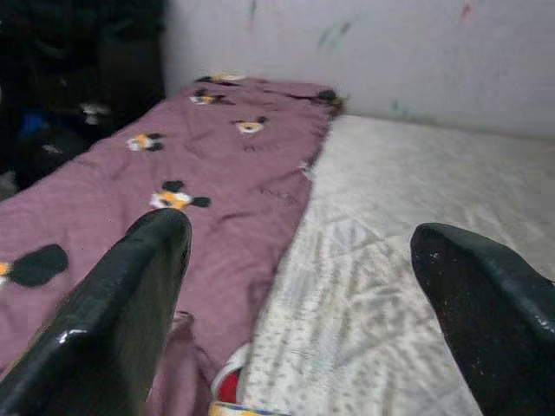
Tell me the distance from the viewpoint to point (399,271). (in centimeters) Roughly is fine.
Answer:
65
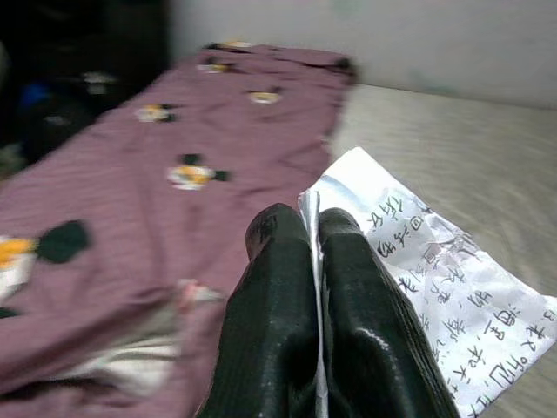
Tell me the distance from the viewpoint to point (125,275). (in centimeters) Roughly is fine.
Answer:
52
